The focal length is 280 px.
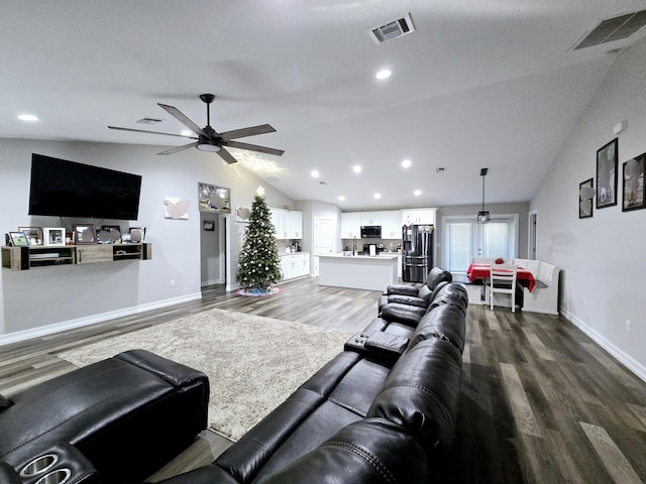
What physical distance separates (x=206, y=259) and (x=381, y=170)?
5118mm

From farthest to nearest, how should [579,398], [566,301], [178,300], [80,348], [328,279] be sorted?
[328,279] > [178,300] > [566,301] > [80,348] > [579,398]

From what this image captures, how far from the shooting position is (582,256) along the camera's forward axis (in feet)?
13.4

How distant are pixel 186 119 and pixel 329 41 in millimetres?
1511

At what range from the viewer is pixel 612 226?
3.30 metres

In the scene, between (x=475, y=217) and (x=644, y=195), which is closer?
(x=644, y=195)

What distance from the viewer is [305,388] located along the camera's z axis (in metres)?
1.72

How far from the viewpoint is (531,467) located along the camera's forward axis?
65.7 inches

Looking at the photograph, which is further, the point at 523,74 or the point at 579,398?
the point at 523,74

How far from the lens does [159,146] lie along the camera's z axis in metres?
5.23

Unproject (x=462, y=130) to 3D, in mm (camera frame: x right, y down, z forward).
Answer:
(2343, -1870, 4645)

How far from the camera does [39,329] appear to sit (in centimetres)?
390

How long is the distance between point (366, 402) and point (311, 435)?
40 cm

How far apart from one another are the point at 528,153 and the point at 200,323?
658 cm

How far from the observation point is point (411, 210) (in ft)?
28.9

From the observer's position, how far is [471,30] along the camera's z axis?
2246mm

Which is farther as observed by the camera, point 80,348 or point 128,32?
point 80,348

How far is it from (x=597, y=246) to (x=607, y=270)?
428 millimetres

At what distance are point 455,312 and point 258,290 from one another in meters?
5.34

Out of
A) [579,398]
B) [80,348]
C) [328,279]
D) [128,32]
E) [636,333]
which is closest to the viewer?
[128,32]

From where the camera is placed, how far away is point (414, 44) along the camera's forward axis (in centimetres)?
240

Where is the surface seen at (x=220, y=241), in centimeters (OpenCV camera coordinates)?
(-284, -1, 768)

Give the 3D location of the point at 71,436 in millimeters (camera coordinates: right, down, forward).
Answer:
(-1216, 938, 1338)
